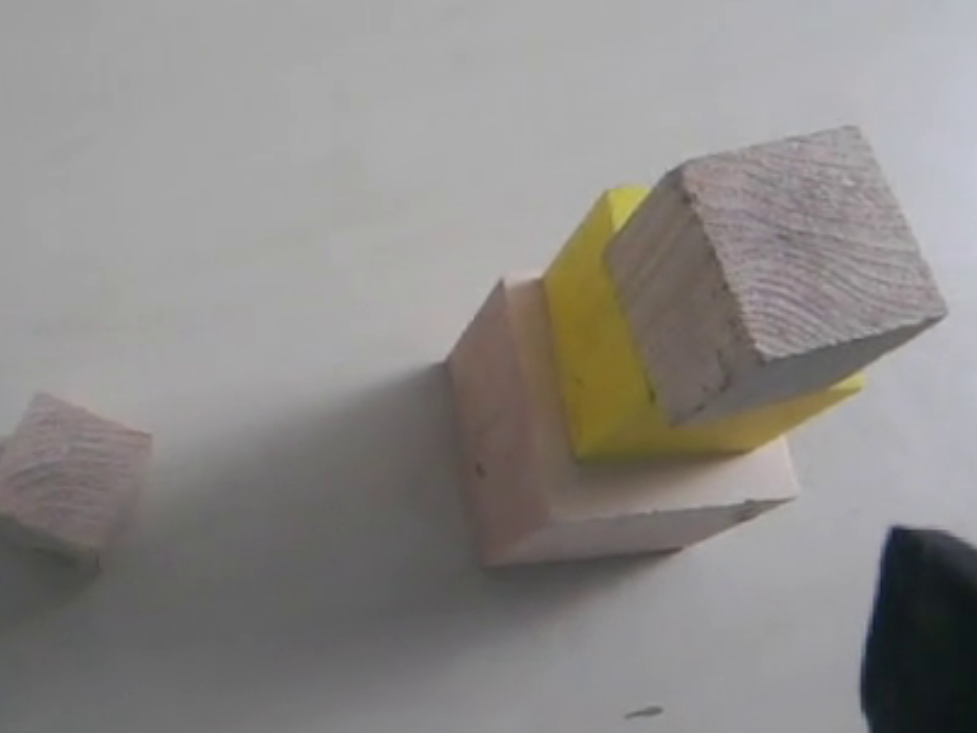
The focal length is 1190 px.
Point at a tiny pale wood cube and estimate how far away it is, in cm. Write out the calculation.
Pixel: (61, 489)
Edges: (39, 548), (92, 413)
Apparent span = sqrt((92 - 39)^2 + (548 - 413)^2) = 145 px
Actual span ≈ 4.2 cm
Distance = focal length * actual span / apparent span = 1190 * 4.2 / 145 = 34.5 cm
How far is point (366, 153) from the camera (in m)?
0.469
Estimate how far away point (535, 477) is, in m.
0.350
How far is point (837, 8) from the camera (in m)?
0.547
